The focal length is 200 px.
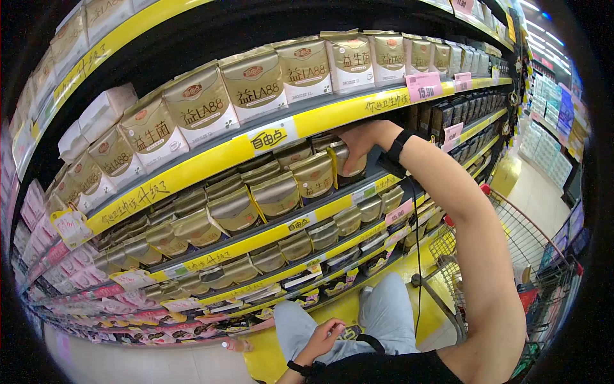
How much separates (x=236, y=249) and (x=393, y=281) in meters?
0.539

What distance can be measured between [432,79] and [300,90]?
1.107ft

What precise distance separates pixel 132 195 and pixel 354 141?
451 millimetres

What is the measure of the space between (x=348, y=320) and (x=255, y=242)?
2.844ft

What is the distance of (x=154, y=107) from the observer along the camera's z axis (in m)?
0.218

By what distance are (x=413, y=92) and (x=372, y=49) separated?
135 millimetres

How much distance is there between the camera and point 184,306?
0.541m

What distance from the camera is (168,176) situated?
10.65 inches

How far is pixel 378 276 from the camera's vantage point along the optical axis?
0.962m

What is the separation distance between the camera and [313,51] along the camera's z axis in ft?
0.892

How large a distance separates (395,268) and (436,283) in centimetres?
32.1

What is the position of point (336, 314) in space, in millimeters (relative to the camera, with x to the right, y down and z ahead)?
(253, 821, 1014)

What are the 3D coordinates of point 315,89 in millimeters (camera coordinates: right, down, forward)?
(33, -166, 317)

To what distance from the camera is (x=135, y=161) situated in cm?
24.8

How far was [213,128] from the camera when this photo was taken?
28.0 cm

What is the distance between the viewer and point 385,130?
1.138 ft

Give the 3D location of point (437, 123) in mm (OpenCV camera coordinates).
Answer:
(481, -204, 524)

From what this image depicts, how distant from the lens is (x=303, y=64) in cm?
28.2
